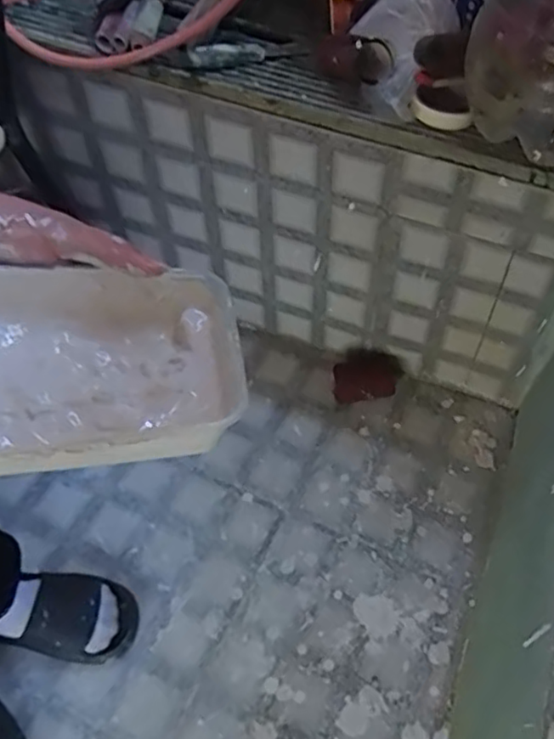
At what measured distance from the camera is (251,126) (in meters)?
0.91

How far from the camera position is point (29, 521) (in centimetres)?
112.5

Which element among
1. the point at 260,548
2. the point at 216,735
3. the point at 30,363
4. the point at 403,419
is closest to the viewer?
the point at 30,363

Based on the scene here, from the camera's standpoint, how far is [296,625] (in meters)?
1.02

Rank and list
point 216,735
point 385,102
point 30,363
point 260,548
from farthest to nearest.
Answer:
point 260,548 → point 216,735 → point 385,102 → point 30,363

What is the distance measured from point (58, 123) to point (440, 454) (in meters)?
0.84

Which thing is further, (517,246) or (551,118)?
(517,246)

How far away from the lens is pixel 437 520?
1091 mm

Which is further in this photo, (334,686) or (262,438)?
(262,438)

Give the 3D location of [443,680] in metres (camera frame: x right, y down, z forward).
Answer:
(0.254, 0.468, 0.959)

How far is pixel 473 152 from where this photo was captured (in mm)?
804

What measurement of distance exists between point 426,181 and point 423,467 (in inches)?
20.52

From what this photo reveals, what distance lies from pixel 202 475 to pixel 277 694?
36.9cm

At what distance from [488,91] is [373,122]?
17.3cm

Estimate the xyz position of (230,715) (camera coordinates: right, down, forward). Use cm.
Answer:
(-6.0, 49.8, 96.0)

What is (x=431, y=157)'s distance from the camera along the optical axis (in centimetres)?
82.0

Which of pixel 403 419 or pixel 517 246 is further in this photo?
pixel 403 419

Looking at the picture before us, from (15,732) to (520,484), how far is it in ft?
2.76

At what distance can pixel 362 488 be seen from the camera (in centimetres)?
113.1

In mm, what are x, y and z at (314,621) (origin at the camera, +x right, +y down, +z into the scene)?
(65, 392, 1018)

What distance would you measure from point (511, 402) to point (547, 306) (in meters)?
0.27

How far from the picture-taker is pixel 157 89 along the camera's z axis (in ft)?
3.01

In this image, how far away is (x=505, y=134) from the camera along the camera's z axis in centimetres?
71.6
